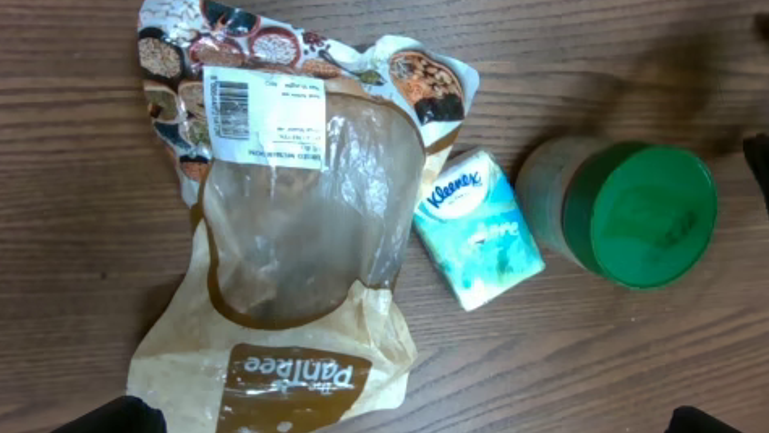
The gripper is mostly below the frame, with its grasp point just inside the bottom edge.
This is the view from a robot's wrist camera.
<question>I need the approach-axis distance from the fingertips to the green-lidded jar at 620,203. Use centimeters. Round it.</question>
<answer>14</answer>
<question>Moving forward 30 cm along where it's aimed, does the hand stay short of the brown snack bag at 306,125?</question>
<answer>No</answer>
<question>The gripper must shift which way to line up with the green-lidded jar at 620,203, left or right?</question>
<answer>right</answer>
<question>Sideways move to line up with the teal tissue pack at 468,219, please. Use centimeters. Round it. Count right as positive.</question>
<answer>3</answer>
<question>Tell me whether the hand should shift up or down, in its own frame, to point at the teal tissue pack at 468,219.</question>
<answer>down</answer>
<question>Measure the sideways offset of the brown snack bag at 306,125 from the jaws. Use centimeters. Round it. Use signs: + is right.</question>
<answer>-4</answer>
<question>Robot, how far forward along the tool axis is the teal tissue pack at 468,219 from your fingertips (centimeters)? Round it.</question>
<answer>18</answer>
